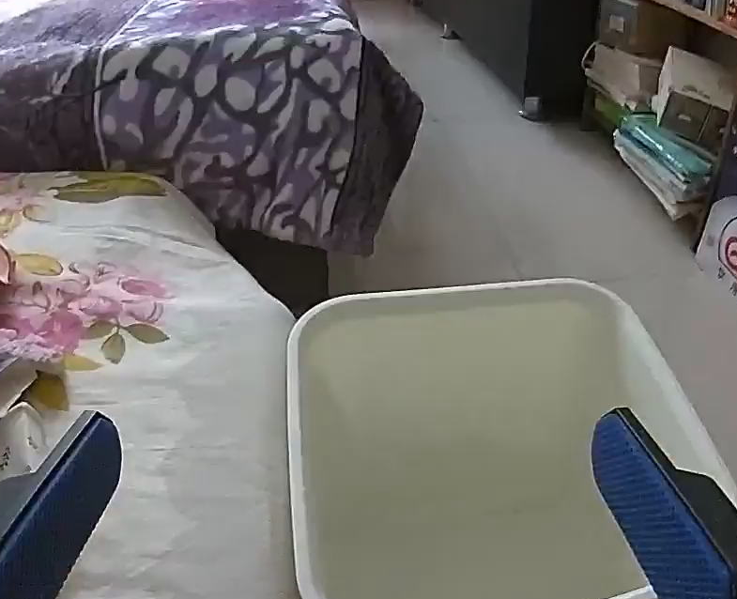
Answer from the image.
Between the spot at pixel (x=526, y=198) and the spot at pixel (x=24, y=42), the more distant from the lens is the spot at pixel (x=526, y=198).
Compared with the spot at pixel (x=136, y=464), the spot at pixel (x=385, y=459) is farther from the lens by 6.8 inches.
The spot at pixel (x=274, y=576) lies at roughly 9.0 inches from the camera.
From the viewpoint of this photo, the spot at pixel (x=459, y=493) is 18.5 inches away.
